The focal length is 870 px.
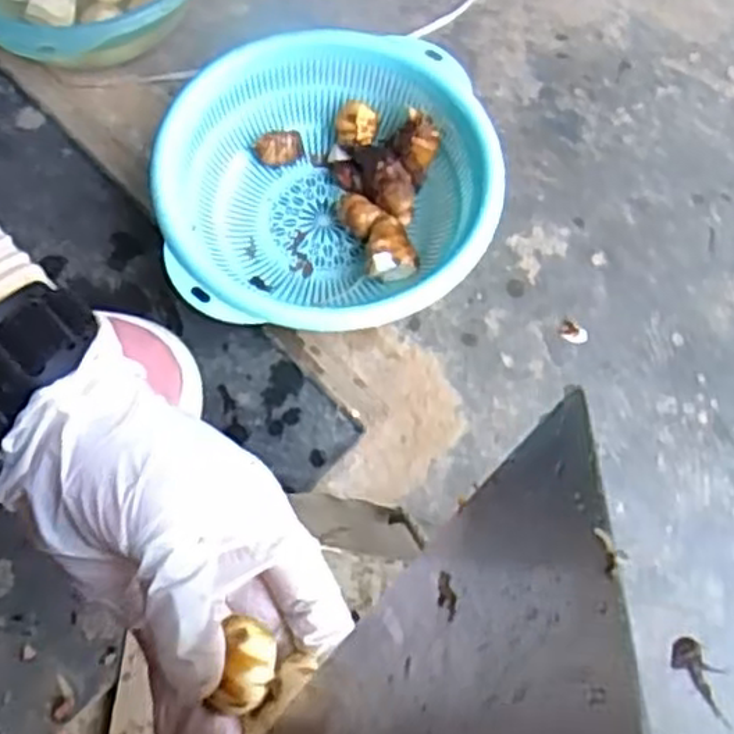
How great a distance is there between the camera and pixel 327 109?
654 mm

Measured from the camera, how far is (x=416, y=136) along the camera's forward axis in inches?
24.37

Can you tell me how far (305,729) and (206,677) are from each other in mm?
35

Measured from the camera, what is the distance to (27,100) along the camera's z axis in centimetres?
65.1

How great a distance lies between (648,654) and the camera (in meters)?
0.575

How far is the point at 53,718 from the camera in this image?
533 mm

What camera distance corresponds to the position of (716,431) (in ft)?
2.035

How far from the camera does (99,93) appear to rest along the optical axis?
675 mm

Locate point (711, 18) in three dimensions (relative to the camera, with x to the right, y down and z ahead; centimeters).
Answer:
(30.1, -30.8, 72.7)

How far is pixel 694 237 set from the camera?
66.6cm

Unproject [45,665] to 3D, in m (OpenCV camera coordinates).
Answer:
(-0.188, 0.164, 0.543)

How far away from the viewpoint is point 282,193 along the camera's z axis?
65.9cm

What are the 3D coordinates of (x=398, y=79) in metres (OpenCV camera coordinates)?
(0.023, -0.219, 0.626)

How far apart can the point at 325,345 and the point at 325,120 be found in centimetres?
18.1
